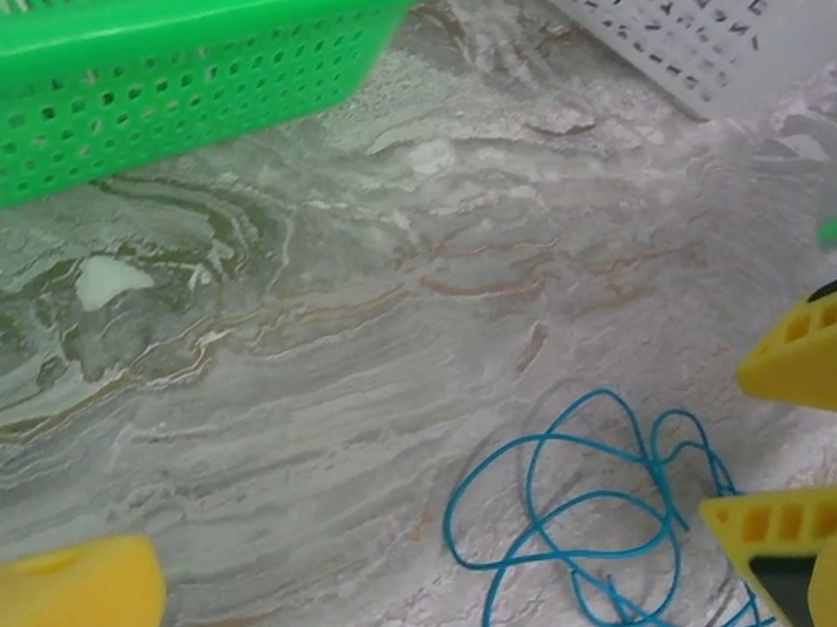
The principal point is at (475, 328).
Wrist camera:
Estimate the camera-relative 3D coordinates of the small white scrap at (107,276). Units: centimetres. Axes: x right, y up, z backward. (-11.8, 1.7, -20.7)
